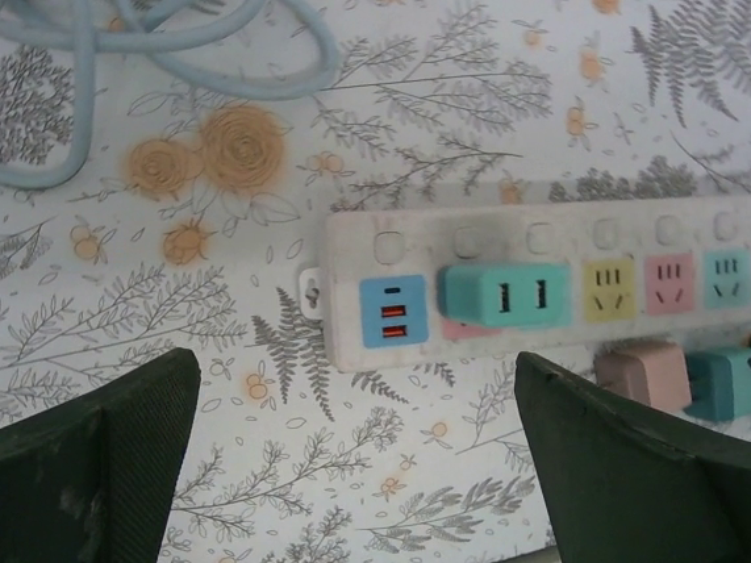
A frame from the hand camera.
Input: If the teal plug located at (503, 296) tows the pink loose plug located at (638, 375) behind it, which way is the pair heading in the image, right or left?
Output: Left
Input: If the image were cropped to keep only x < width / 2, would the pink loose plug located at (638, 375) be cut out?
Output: Yes
